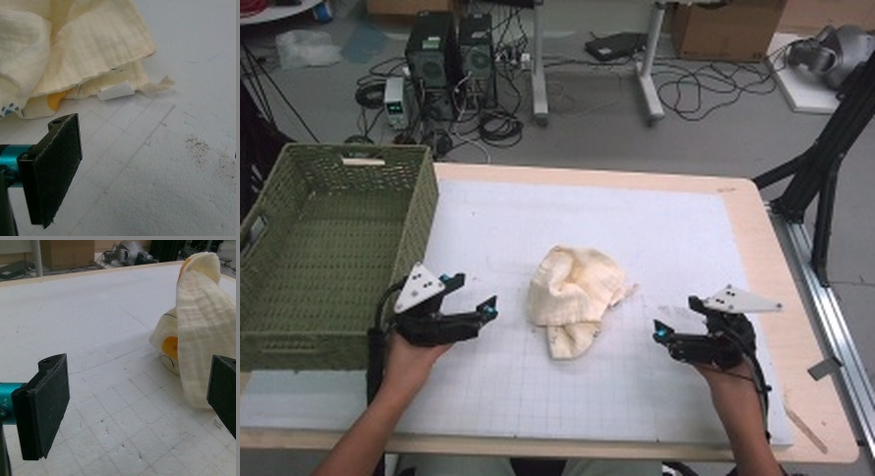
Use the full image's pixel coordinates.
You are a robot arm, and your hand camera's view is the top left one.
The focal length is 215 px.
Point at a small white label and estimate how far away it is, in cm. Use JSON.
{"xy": [116, 90], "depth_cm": 19.9}
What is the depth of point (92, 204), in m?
0.141
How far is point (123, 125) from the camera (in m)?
0.181
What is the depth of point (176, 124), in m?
0.179
